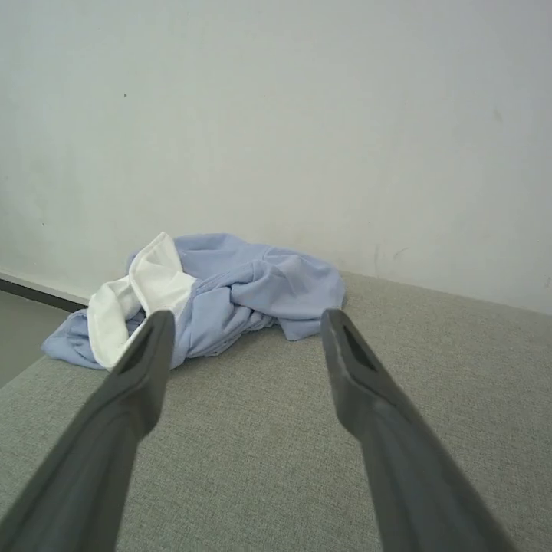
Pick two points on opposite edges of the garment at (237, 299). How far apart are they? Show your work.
Real size ≈ 26.8 cm
Edge pixels: (91, 301), (344, 298)
Apparent size = √((344 - 91)² + (301 - 298)²) = 253 px
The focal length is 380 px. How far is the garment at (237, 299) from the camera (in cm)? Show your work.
Distance from the camera = focal length × real size / apparent size = 380 × 26.8 / 253 = 40.3 cm
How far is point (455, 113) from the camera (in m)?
0.543
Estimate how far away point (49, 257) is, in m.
1.031
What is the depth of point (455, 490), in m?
0.054
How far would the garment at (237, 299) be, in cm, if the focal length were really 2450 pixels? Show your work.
Distance from the camera = focal length × real size / apparent size = 2450 × 26.8 / 253 = 259.5 cm
